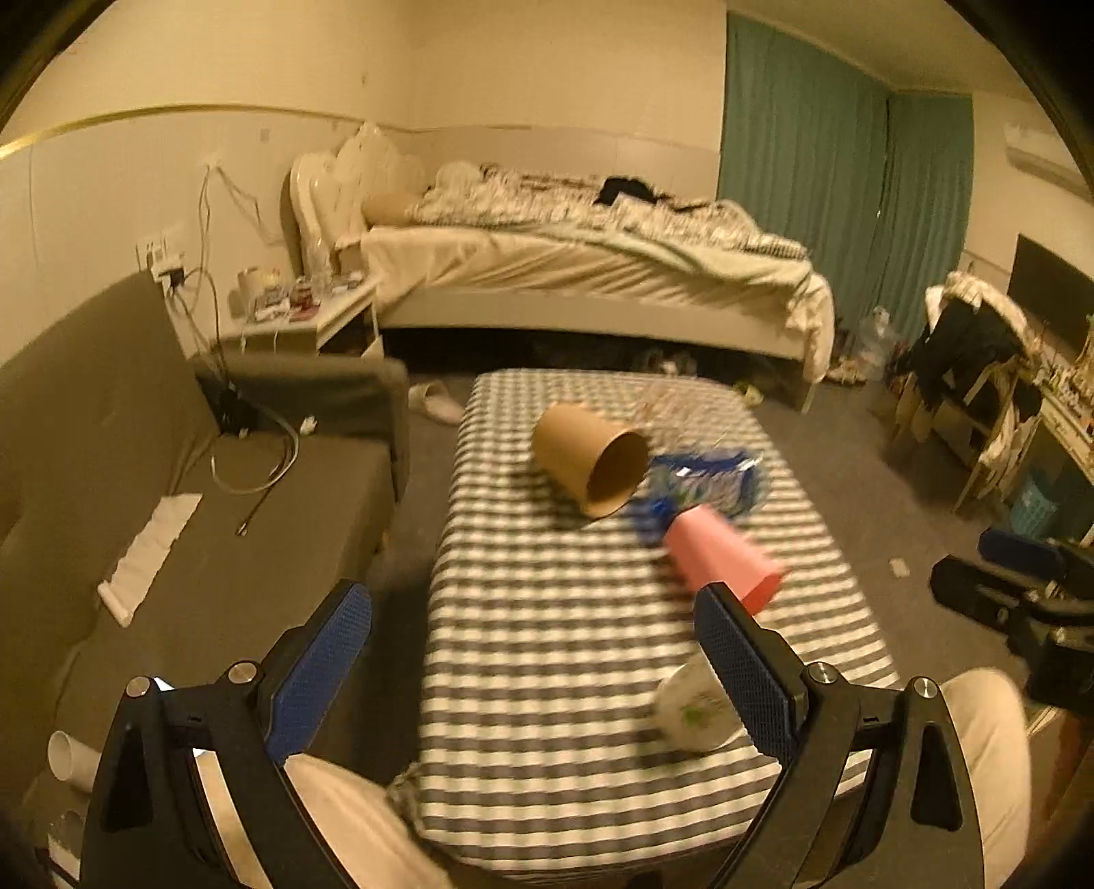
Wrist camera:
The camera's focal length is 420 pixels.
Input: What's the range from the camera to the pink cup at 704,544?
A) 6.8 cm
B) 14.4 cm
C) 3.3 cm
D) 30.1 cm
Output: D
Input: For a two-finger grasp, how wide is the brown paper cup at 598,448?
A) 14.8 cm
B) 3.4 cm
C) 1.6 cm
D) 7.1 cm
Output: D
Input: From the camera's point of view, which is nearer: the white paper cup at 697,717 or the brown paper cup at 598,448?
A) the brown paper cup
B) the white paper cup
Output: B
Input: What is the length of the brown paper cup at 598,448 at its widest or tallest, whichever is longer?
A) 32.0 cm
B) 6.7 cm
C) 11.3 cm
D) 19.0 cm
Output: C
